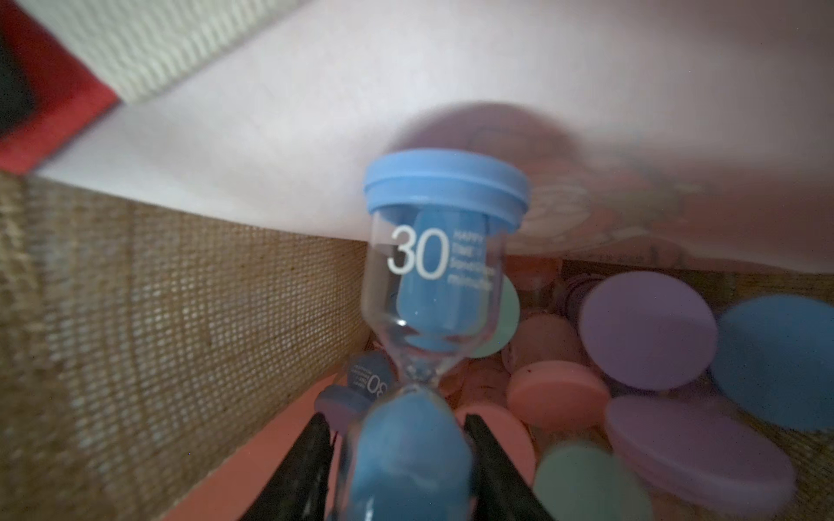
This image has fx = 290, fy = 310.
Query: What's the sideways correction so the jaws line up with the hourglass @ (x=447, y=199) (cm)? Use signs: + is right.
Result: +0.8
